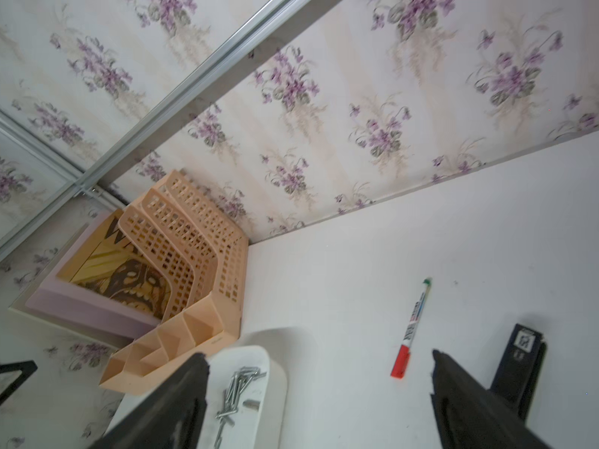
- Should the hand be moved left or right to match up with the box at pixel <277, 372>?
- left
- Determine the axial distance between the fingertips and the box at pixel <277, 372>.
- 20.3 cm
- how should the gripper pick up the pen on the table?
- Close the fingers across the middle of its barrel, with light force so it doesn't roll or slip.
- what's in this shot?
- A wrist or gripper camera view of a white table against floral wallpaper, with a pen, a black object, a peach organizer and a white tray of small metal parts, plus dark gripper fingers at the bottom edge.
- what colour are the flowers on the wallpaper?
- They're purple.
